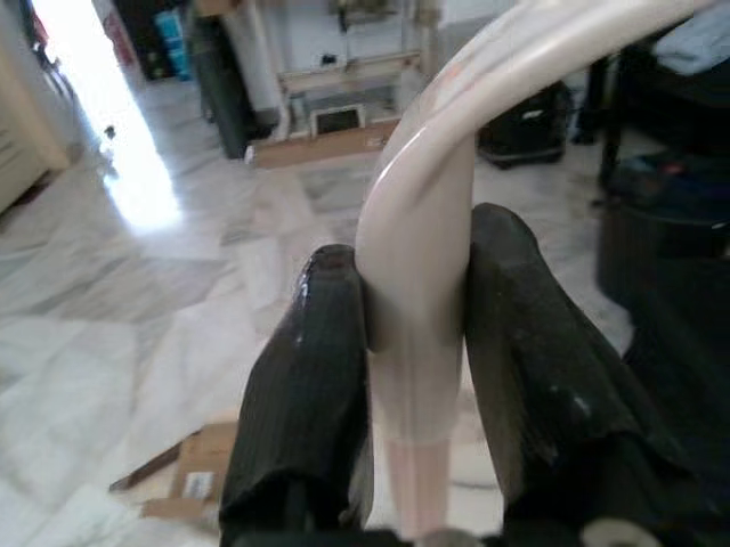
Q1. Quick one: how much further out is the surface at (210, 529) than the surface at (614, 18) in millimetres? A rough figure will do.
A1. 739 mm.

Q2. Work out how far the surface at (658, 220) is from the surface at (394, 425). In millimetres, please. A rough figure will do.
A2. 978 mm.

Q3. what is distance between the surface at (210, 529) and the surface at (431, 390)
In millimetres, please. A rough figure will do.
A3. 884 mm.

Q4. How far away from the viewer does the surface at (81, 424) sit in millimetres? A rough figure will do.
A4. 1033 mm.

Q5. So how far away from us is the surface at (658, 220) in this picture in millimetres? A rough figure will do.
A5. 896 mm.

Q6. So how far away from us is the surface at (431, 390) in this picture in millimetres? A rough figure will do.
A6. 97 mm.

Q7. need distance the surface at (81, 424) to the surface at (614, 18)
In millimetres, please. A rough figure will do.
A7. 1239 mm.

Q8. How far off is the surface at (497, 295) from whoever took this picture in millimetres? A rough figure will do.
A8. 69 mm.

